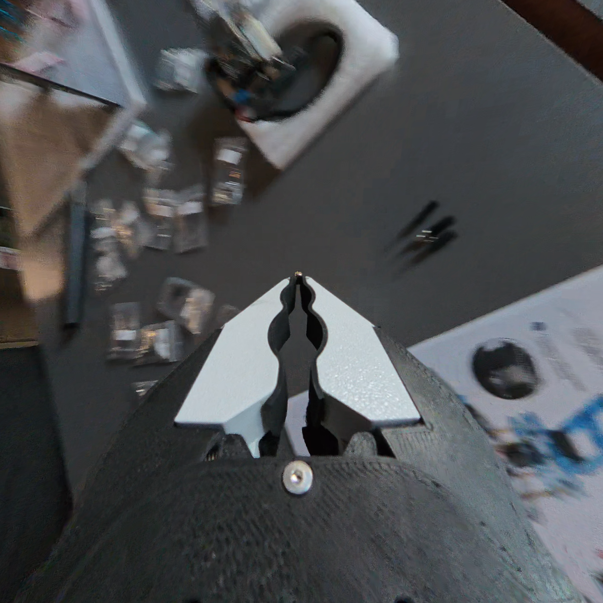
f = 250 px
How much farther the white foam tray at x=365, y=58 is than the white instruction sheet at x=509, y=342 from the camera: 3.0cm.
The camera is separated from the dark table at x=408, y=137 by 17.8cm.
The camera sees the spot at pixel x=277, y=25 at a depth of 21.3cm.
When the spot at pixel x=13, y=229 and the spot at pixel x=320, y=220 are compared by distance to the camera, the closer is the spot at pixel x=320, y=220.
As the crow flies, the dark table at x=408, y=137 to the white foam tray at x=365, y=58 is 6.3cm.
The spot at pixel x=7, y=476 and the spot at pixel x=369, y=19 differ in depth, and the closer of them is the spot at pixel x=369, y=19.
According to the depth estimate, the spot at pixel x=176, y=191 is 26.2cm from the camera.
